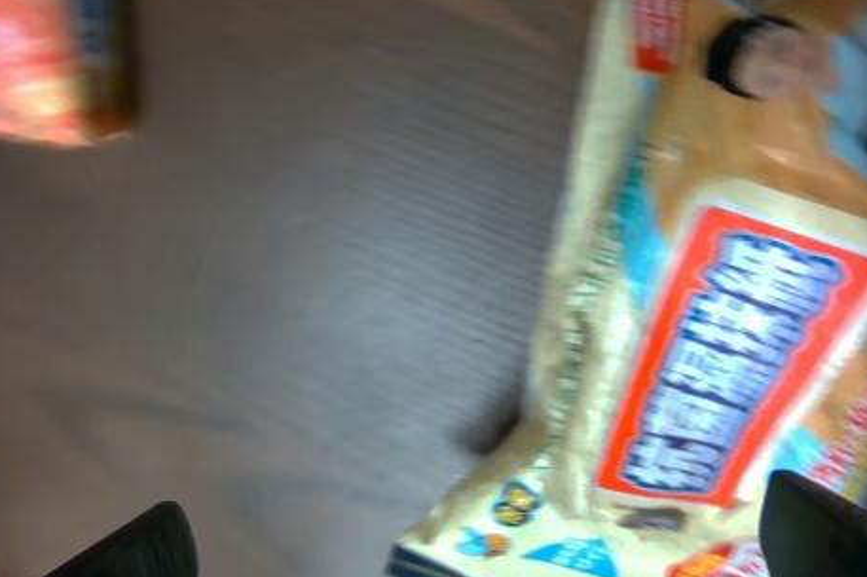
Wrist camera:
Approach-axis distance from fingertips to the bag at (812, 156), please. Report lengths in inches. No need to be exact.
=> approximately 3 inches
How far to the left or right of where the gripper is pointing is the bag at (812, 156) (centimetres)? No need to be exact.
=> 8 centimetres right
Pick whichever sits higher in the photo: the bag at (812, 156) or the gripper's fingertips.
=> the bag at (812, 156)
